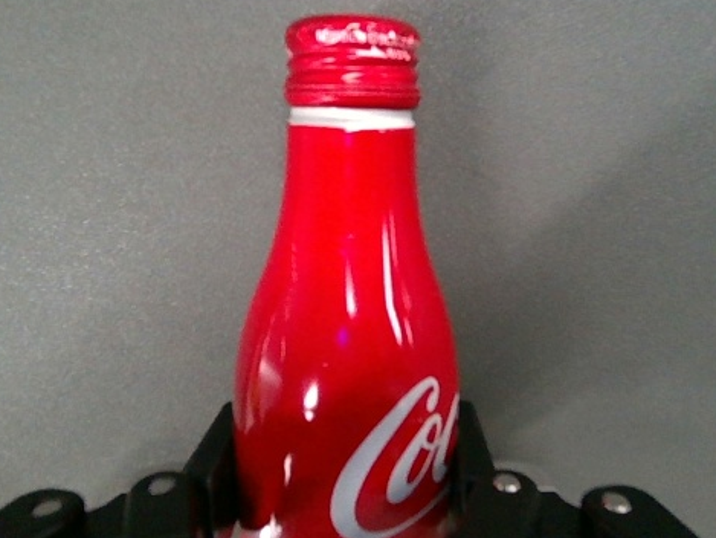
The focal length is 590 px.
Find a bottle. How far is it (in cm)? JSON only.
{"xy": [345, 369], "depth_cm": 10.4}
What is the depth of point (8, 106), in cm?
15.1
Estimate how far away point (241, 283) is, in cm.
15.8
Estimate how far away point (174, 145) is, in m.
0.152
